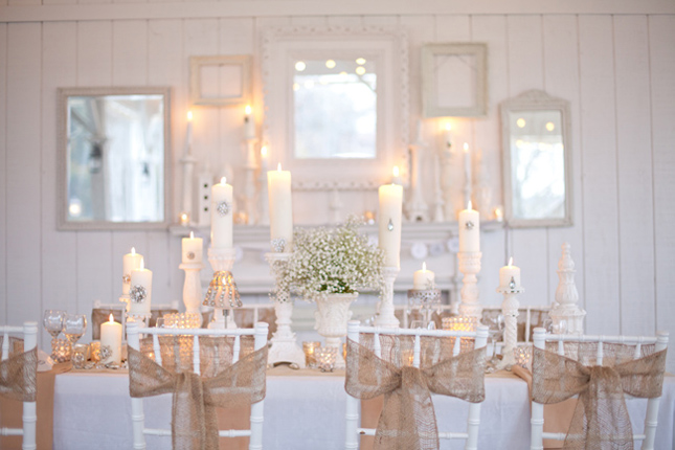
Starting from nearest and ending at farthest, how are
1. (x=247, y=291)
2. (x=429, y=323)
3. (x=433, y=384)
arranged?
1. (x=433, y=384)
2. (x=429, y=323)
3. (x=247, y=291)

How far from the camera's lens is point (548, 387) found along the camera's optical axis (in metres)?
1.67

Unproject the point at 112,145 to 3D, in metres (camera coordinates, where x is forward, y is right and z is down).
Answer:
(3.78, -1.30, -0.45)

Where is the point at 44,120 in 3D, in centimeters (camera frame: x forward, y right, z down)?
(382, -171, -61)

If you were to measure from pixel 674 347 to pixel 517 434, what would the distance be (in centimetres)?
246

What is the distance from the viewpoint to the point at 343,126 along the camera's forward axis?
3.76 metres

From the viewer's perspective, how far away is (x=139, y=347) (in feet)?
5.60

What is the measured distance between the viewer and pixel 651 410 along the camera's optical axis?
1.68m

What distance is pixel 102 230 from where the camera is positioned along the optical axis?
3797 mm

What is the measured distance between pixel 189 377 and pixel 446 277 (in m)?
2.30

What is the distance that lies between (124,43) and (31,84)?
23.2 inches

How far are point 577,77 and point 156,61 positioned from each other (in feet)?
8.01

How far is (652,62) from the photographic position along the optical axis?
3.81 metres

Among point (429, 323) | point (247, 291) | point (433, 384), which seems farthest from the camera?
point (247, 291)

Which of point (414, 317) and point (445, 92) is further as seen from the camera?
point (445, 92)

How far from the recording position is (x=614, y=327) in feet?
12.4

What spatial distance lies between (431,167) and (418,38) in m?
0.75

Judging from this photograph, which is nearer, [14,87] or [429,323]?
[429,323]

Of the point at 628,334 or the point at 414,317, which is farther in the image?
the point at 628,334

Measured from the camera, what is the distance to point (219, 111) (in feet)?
12.5

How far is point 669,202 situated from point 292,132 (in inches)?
87.3

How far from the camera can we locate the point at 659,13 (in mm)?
3811

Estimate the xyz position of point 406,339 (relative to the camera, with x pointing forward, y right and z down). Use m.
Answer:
(1.70, 0.18, 0.30)
